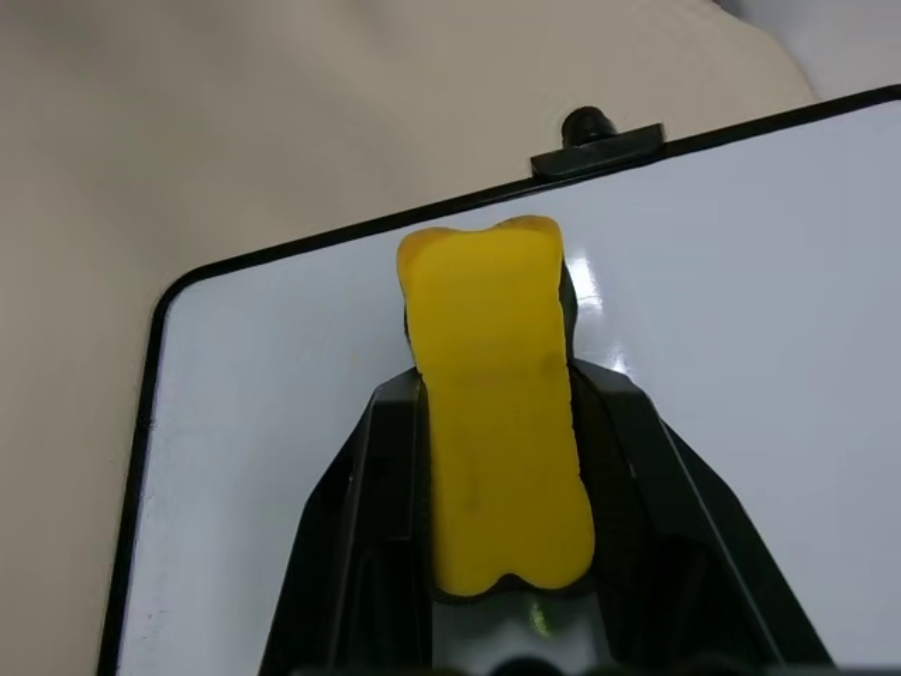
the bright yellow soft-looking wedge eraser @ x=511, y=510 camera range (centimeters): 8.1
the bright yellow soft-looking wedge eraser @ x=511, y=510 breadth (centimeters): 2.2
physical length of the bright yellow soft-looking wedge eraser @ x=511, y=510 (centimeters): 5.6
